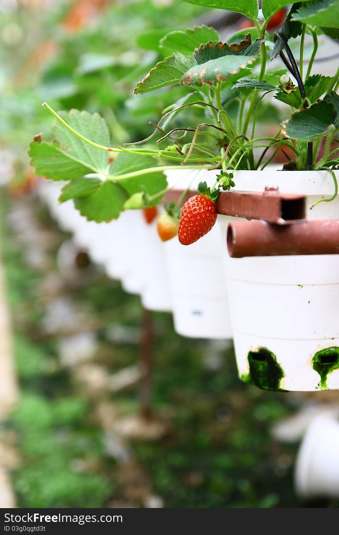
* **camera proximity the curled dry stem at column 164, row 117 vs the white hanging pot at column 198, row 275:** The curled dry stem.
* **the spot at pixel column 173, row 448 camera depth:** 143.0 cm.
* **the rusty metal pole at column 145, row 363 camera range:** 153.2 cm.
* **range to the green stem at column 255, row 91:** 64.5 cm.
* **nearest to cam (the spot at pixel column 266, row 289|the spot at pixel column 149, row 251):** The spot at pixel column 266, row 289.
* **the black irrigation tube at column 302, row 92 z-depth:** 59.1 cm.
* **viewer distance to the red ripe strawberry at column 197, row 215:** 59.3 cm.
